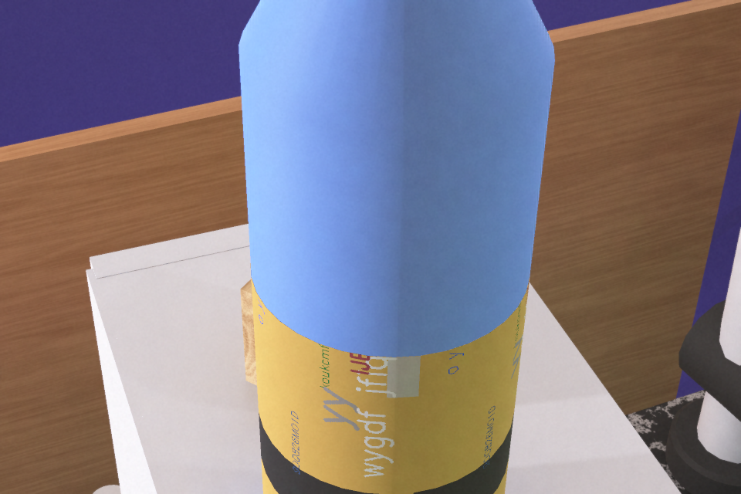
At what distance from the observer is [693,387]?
2092 mm

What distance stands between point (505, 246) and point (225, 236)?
12.64 inches

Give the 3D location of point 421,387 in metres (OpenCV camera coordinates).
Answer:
(0.015, 0.042, 0.389)

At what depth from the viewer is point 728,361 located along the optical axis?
1024mm

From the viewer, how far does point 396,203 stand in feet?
1.135

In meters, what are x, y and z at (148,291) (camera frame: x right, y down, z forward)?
(-0.108, 0.022, 0.639)

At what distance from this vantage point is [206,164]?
107.1 centimetres

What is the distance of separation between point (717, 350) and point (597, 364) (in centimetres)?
41.4

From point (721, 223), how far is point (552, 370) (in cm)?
191.7

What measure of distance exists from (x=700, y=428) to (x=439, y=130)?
821 millimetres

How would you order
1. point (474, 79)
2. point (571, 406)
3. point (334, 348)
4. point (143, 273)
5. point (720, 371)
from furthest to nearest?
point (720, 371)
point (143, 273)
point (571, 406)
point (334, 348)
point (474, 79)

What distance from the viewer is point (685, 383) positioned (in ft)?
6.885

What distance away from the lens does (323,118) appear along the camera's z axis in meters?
0.335

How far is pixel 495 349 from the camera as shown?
0.397 meters

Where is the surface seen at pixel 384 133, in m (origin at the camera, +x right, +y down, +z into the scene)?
(0.004, -0.029, 0.332)

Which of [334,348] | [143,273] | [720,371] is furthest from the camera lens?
[720,371]

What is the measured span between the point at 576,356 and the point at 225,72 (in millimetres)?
2294

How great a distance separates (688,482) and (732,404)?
9.8cm

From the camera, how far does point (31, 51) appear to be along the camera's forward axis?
288.1 centimetres

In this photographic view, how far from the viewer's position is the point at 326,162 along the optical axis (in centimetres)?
34.3

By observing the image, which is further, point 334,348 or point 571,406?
point 571,406

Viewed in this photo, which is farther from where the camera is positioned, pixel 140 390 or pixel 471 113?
pixel 140 390

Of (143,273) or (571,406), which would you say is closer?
(571,406)
